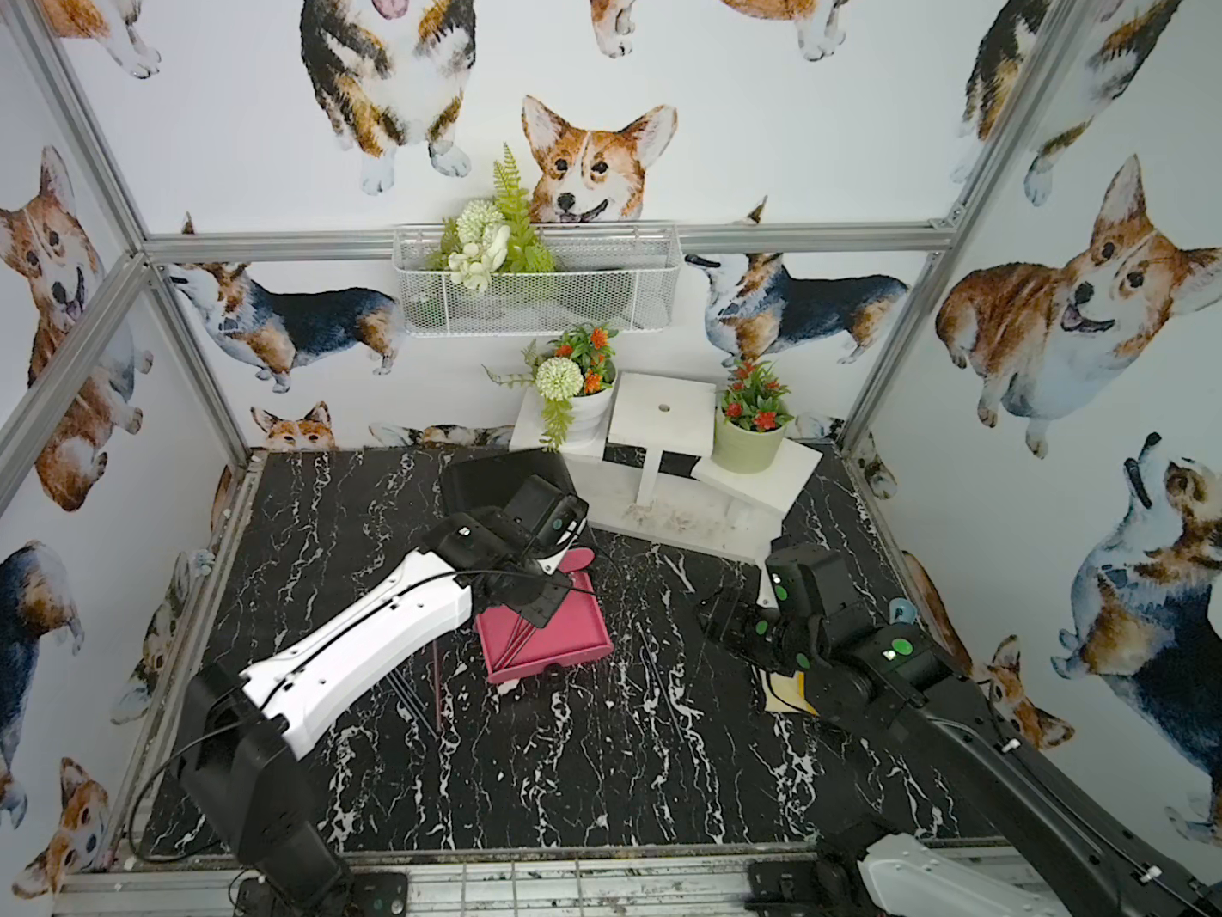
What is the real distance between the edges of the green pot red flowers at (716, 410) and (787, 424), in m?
0.099
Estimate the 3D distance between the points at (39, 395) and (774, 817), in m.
1.015
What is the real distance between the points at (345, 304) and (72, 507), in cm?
48.6
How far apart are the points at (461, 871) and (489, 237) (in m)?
0.782
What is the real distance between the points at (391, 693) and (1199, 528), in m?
0.944
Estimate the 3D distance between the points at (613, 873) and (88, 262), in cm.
102.8
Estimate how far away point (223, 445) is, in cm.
121.4
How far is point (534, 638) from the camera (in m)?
0.904
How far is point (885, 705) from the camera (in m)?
0.523
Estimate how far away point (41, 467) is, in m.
0.744
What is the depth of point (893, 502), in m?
1.173
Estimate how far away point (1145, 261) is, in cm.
69.6
